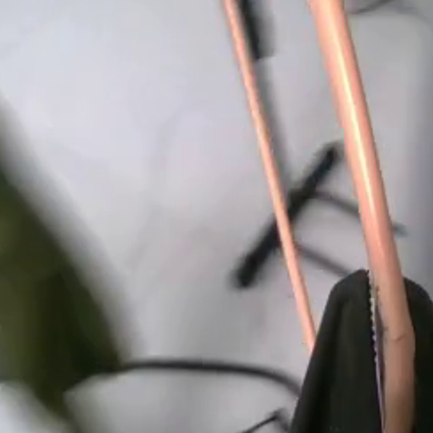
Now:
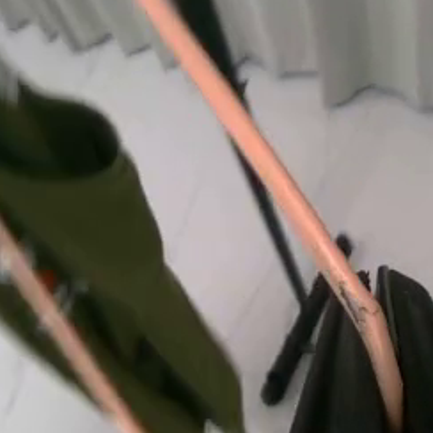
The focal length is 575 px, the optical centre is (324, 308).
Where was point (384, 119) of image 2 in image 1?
[398, 34]
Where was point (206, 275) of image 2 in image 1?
[199, 157]
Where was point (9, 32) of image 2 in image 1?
out of view
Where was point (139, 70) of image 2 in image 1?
out of view
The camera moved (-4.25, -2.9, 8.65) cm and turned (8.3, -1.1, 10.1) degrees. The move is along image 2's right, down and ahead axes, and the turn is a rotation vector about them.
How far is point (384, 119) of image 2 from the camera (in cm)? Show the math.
Same point in image 1: (398, 34)
Lens distortion: small
Corrected for the turn = (398, 34) rotated by (-8.3, 1.1, -10.1) degrees = (365, 121)
Shift in x = 365 - 384 = -19 px
Pixels from centre = 365 - 324 = 41 px
Depth = (focal length · move right - pixels from centre · move ahead) / shift = (575 · (-4.25) - 41 · 8.65) / (-19) = (-2443.75 - 354.65) / (-19) = -2798.4 / (-19) = 147.3 cm
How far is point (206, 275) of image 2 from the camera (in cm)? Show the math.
Same point in image 1: (199, 157)
Lens distortion: small
Corrected for the turn = (199, 157) rotated by (-8.3, 1.1, -10.1) degrees = (197, 266)
Shift in x = 197 - 206 = -9 px, too small to triangulate
Estimated depth ≈ 133.4 cm
